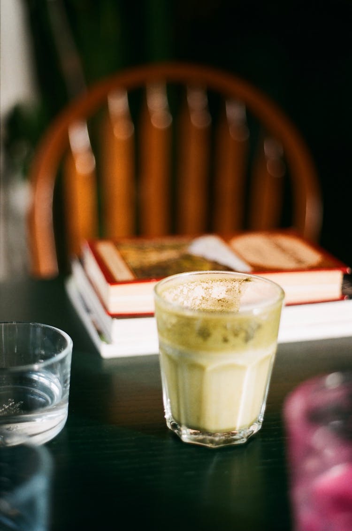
- true width of the green latte drink at (217, 352): 73 millimetres
- longest extent of the faceted glass base at (213, 437): 59 millimetres
- larger_object the thick glass rim at (215, 313) vs the green latte drink at (217, 352): the green latte drink
- range to the thick glass rim at (215, 313): 558 millimetres
